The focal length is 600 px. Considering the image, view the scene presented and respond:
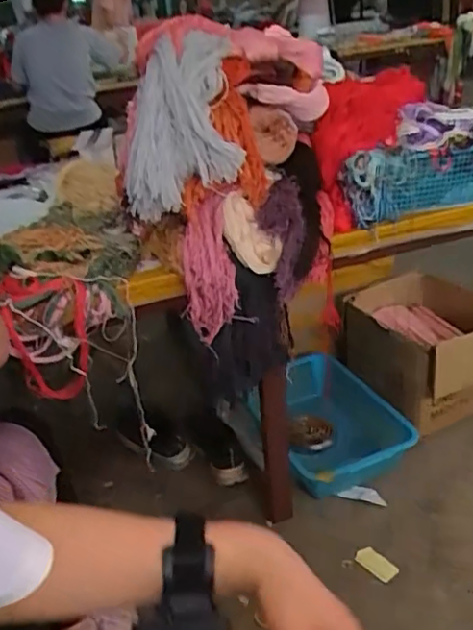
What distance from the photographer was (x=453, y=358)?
4.515 feet

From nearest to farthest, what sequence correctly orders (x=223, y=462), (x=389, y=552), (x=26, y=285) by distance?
(x=26, y=285) → (x=389, y=552) → (x=223, y=462)

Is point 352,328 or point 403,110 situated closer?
point 403,110

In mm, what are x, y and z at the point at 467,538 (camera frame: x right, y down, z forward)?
(486, 469, 1252)

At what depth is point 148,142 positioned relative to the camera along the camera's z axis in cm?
96.3

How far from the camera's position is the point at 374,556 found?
4.086 feet

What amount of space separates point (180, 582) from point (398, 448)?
1034 millimetres

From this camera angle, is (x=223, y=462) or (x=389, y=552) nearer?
(x=389, y=552)

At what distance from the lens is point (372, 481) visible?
1.415 m

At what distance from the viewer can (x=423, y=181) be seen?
42.59 inches

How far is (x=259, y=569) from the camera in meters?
0.407

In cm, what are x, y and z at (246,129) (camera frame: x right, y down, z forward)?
(1.7, -30.9, 101.8)

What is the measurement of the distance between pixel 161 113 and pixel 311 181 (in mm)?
290

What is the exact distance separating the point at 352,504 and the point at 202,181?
826 millimetres

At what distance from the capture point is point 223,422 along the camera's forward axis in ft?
4.891

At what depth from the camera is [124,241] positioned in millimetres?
1053

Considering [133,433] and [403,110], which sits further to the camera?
[133,433]

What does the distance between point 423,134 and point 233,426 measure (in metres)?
0.793

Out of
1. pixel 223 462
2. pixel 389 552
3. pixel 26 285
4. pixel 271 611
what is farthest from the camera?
pixel 223 462

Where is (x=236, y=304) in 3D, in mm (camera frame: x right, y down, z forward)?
(1, -16, 991)

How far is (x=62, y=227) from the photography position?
109.4 cm

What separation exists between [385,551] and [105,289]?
80.1cm

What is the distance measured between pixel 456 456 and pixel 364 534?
29.6 cm
